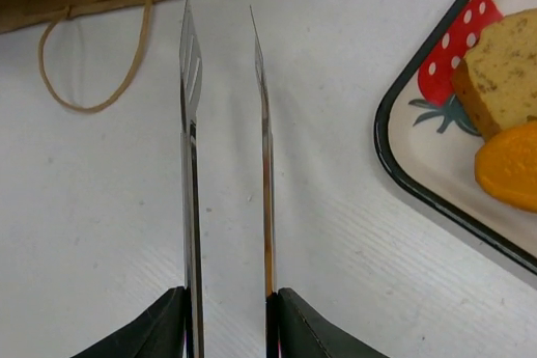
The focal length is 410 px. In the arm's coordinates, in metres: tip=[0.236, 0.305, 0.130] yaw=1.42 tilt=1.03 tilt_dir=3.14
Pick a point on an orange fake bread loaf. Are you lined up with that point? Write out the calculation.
Orange fake bread loaf: at (517, 162)
Spot straight below the gripper: (274, 283)
Gap right in the picture ≈ 0.125 m
Gap up in the picture ≈ 0.057 m
Picture right, in the arm's axes = (cos(yaw), sin(yaw)) = (cos(1.42), sin(1.42)) = (0.150, 0.989)
Picture up, in the arm's axes = (-sin(yaw), cos(yaw)) = (-0.989, 0.150)
Move = gap right * picture right + gap up * picture up = 0.125 * (0.150, 0.989) + 0.057 * (-0.989, 0.150) = (-0.038, 0.132) m
Goal = tip + move = (0.236, 0.305) + (-0.038, 0.132) = (0.198, 0.437) m
Length of the move = sqrt((-0.038)^2 + 0.132^2) = 0.137 m
Lined up (within 0.02 m)? 0.137 >= 0.02, so no
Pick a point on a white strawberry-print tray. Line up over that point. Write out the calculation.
White strawberry-print tray: at (427, 140)
Spot straight below the gripper: (274, 283)
Gap right in the picture ≈ 0.095 m
Gap up in the picture ≈ 0.087 m
Picture right, in the arm's axes = (cos(yaw), sin(yaw)) = (cos(1.42), sin(1.42)) = (0.150, 0.989)
Picture up, in the arm's axes = (-sin(yaw), cos(yaw)) = (-0.989, 0.150)
Move = gap right * picture right + gap up * picture up = 0.095 * (0.150, 0.989) + 0.087 * (-0.989, 0.150) = (-0.072, 0.107) m
Goal = tip + move = (0.236, 0.305) + (-0.072, 0.107) = (0.164, 0.412) m
Length of the move = sqrt((-0.072)^2 + 0.107^2) = 0.129 m
Lined up already (within 0.02 m)? 0.129 >= 0.02, so no
